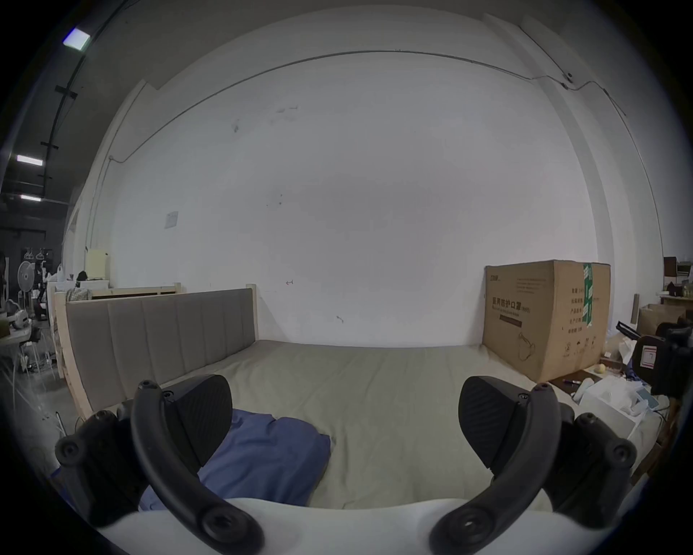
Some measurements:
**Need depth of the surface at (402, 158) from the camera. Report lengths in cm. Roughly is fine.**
Estimated at 118 cm.

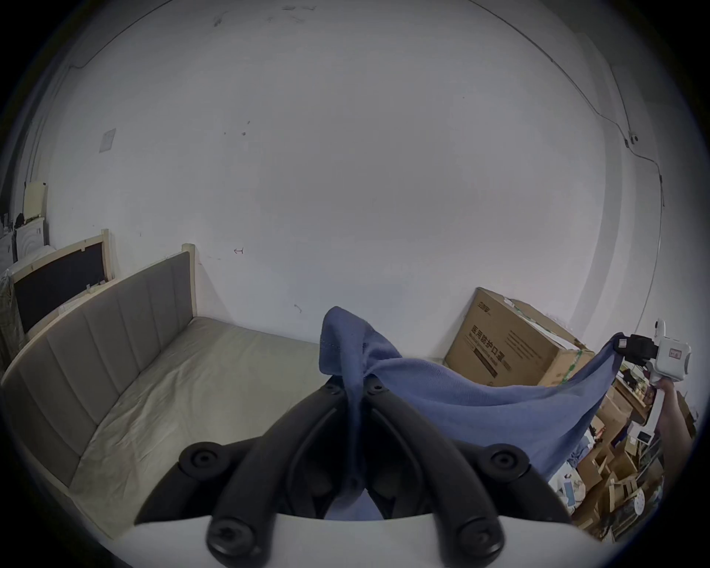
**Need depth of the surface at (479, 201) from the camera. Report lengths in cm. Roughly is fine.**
Estimated at 88 cm.

